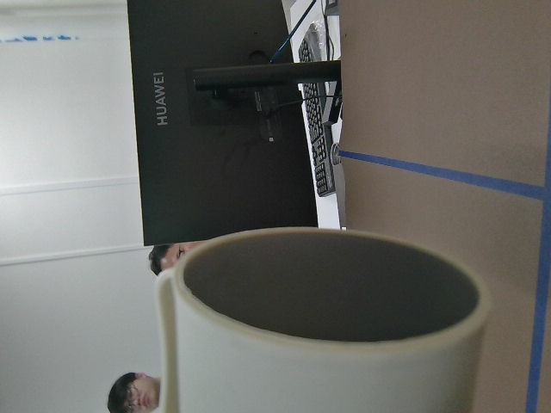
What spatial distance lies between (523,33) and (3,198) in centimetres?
267.0

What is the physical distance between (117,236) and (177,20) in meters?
1.957

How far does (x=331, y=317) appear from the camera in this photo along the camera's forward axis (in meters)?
0.133

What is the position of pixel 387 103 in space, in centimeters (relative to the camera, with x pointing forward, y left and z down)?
(50.6, -14.1, -12.9)

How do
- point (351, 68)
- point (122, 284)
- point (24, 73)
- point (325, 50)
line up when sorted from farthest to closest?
point (122, 284), point (24, 73), point (325, 50), point (351, 68)

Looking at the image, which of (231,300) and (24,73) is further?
(24,73)

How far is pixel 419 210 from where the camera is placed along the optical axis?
0.460m

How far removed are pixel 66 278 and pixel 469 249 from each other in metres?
2.566

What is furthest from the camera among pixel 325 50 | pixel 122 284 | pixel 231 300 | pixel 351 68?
pixel 122 284

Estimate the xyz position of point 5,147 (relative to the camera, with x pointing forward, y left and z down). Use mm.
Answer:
(2267, 1549, -331)

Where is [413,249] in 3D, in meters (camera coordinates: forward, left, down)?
(0.144, -0.050, 0.016)

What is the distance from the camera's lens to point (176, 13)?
790mm

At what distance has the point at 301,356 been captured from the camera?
76mm

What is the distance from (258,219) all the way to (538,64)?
514 mm

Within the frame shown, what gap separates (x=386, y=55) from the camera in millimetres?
495

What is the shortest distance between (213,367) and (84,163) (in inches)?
101.56

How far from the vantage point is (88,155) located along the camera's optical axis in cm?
237.9

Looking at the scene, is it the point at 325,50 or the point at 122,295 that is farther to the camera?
the point at 122,295

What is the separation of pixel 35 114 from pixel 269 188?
6.944 ft

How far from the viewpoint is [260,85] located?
2.329ft

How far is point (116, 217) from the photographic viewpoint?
246.7cm

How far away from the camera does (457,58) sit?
0.367 m

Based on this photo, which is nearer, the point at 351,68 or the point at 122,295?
the point at 351,68
